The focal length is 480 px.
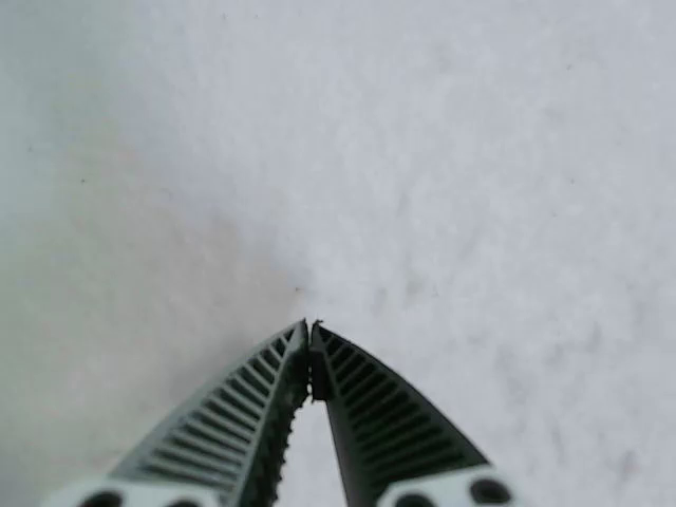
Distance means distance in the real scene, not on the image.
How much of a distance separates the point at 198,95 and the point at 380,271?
2.95 inches

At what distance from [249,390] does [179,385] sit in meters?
0.051

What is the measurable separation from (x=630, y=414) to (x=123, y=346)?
150 millimetres

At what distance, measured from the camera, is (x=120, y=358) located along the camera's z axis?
0.462ft

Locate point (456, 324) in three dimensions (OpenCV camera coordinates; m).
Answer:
(0.035, 0.021, 0.140)

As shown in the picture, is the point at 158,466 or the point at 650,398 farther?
the point at 650,398

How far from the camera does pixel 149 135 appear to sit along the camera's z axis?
5.56 inches

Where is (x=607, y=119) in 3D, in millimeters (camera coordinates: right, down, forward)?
(79, -39, 140)

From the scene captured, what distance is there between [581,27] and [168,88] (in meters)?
0.123

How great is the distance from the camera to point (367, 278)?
140 millimetres

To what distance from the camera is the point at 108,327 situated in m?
0.141

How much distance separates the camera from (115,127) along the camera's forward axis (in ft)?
0.464

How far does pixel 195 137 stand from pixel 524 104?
0.318 ft

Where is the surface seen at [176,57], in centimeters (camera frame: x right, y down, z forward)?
(-4.8, -5.8, 14.2)

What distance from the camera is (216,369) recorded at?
14.0 cm

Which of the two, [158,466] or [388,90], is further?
[388,90]

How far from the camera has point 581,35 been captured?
14.0cm

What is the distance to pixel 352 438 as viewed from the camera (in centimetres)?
8.9

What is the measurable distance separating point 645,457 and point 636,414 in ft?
0.043

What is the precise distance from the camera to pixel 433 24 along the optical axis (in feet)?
0.461
